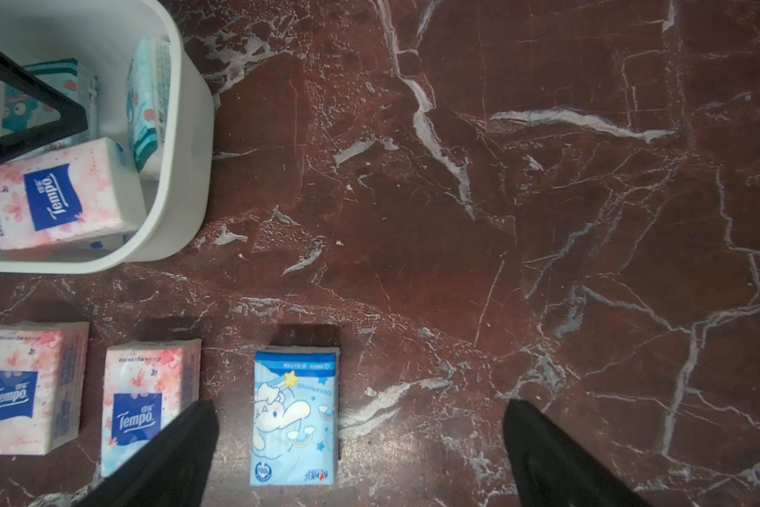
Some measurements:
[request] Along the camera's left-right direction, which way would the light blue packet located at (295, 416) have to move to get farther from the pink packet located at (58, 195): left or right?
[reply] right
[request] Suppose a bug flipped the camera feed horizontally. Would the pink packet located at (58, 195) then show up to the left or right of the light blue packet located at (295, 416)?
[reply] right
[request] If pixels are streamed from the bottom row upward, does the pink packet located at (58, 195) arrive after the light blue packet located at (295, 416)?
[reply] yes
